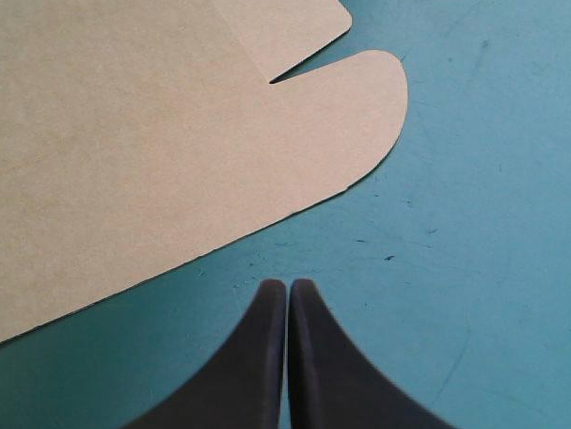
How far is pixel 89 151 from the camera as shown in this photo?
296 mm

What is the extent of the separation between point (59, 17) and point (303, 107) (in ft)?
0.676

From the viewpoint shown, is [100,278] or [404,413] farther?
[100,278]

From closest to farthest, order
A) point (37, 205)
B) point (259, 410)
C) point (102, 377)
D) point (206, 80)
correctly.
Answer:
1. point (259, 410)
2. point (102, 377)
3. point (37, 205)
4. point (206, 80)

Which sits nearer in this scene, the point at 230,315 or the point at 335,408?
the point at 335,408

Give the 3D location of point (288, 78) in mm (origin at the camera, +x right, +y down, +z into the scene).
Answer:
(2, -100, 338)

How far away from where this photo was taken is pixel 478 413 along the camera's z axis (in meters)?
0.233

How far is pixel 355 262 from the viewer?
268 millimetres

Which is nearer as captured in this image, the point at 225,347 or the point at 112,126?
the point at 225,347

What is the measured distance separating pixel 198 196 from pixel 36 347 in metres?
0.115

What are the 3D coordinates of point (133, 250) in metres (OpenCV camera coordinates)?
(-0.086, 0.020, 0.265)

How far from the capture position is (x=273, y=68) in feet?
1.118

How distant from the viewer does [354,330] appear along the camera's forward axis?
249mm

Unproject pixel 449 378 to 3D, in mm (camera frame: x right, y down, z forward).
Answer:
(82, 82, 240)

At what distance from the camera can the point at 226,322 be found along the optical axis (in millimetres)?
248

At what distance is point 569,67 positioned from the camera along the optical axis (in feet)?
1.169

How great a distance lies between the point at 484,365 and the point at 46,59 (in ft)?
1.131

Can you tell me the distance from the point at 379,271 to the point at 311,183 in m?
0.069

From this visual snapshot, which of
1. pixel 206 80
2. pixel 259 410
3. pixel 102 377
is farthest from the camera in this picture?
pixel 206 80

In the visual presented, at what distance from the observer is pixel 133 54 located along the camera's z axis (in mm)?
341

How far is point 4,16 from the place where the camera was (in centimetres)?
35.3

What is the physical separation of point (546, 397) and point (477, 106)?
19.2cm

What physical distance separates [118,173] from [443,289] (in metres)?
0.205
